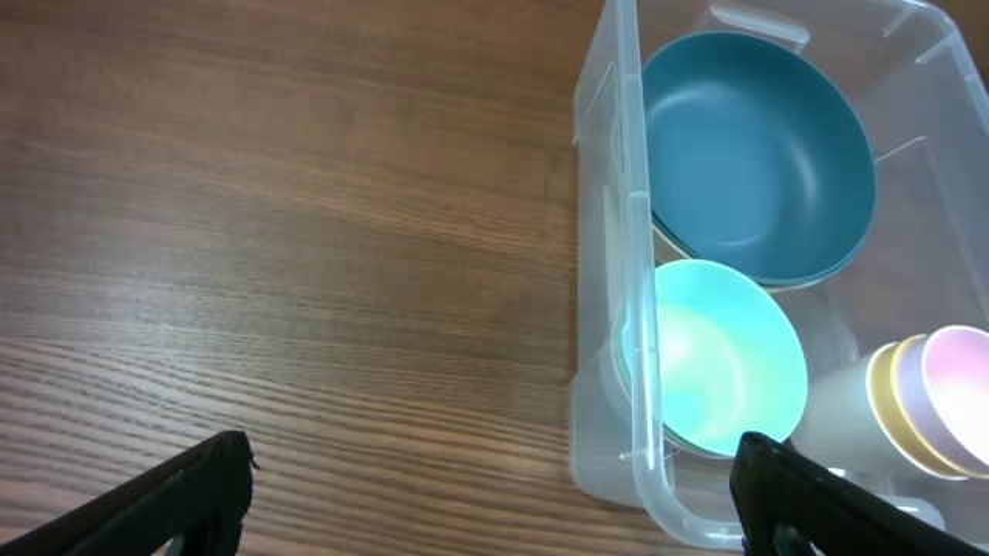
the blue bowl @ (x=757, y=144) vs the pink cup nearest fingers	the pink cup
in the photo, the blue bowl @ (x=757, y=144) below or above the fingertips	above
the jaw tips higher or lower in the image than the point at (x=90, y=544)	higher
